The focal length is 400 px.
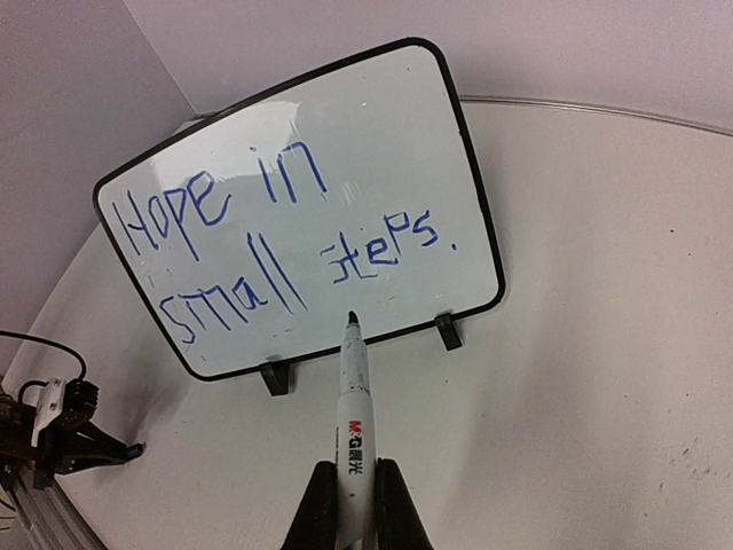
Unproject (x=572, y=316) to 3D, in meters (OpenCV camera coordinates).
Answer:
(0.182, 0.034, 0.301)

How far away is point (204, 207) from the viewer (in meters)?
0.281

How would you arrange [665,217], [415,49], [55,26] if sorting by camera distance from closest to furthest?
[415,49] < [665,217] < [55,26]

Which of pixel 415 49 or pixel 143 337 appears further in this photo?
pixel 143 337

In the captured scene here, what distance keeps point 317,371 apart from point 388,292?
106 mm

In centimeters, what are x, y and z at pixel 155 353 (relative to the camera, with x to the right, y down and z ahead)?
(-24.5, 9.3, 42.9)

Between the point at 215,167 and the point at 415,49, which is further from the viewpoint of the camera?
the point at 215,167

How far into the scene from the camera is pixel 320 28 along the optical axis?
0.552 meters

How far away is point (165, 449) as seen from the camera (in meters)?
0.350

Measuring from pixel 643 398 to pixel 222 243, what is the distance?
0.351m

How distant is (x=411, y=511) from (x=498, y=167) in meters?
0.419

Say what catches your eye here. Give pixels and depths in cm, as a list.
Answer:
- marker (353,390): 10.5 cm

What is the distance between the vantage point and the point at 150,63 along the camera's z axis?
74.1cm

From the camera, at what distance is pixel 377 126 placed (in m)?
0.247

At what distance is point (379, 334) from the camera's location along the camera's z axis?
323 millimetres

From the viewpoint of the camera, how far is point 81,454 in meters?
0.301

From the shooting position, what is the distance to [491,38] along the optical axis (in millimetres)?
457

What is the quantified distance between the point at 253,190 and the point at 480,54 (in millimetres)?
420
